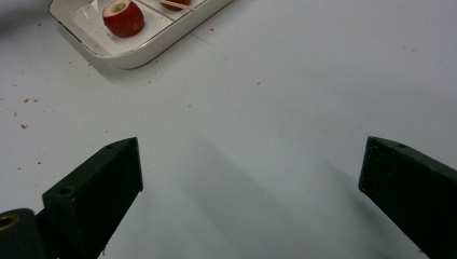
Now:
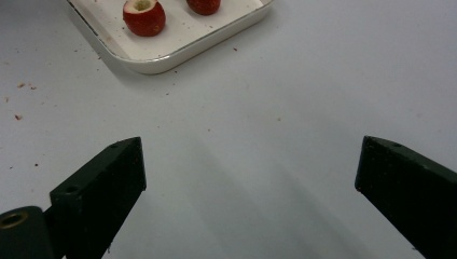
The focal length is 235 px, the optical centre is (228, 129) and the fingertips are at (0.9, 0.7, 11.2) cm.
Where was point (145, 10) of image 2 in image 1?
[121, 11]
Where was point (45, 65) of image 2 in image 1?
[45, 80]
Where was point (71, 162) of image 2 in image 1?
[68, 156]
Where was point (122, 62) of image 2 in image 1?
[105, 61]
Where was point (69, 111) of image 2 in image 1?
[65, 113]
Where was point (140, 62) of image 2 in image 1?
[119, 55]
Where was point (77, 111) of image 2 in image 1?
[71, 112]
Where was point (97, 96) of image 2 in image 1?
[88, 96]
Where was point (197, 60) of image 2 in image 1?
[177, 47]
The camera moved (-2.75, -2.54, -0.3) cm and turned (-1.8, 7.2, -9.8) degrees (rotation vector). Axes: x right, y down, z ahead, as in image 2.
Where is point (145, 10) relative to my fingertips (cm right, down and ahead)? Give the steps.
Same point in image 1: (121, 11)
Lens distortion: small
Without the rotation = (121, 11) rotated by (1.8, -7.2, 9.8) degrees = (106, -27)
Parallax in x = 106 - 145 = -39 px
Pixels from centre = 106 - 228 = -122 px
Depth = (focal length * move right - pixels from centre * move ahead) / parallax = (235 * (-2.75) - (-122) * (-0.3)) / (-39) = (-646.25 - 36.6) / (-39) = -682.85 / (-39) = 17.5 cm
Right of the camera = (x - centre x) * depth / focal length = (145 - 228) * 17.5 / 235 = -6.2 cm
Down from the camera = (y - centre y) * depth / focal length = (10 - 129) * 17.5 / 235 = -8.9 cm
From the fingertips = (right, down, depth) - fingertips = (-6.2, -8.9, 17.5) - (0.9, 0.7, 11.2) = (-7.1, -9.6, 6.3) cm
Between the fingers? no
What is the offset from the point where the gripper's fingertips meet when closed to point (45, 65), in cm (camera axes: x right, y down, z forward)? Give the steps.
Same point in image 1: (45, 80)
Lens distortion: small
Without the rotation = (45, 80) rotated by (1.8, -7.2, 9.8) degrees = (4, 29)
Parallax in x = 4 - 45 = -41 px
Pixels from centre = 4 - 228 = -224 px
Depth = (focal length * move right - pixels from centre * move ahead) / parallax = (235 * (-2.75) - (-224) * (-0.3)) / (-41) = (-646.25 - 67.2) / (-41) = -713.45 / (-41) = 17.4 cm
Right of the camera = (x - centre x) * depth / focal length = (45 - 228) * 17.4 / 235 = -13.5 cm
Down from the camera = (y - centre y) * depth / focal length = (65 - 129) * 17.4 / 235 = -4.7 cm
From the fingertips = (right, down, depth) - fingertips = (-13.5, -4.7, 17.4) - (0.9, 0.7, 11.2) = (-14.4, -5.4, 6.2) cm
Between the fingers? no
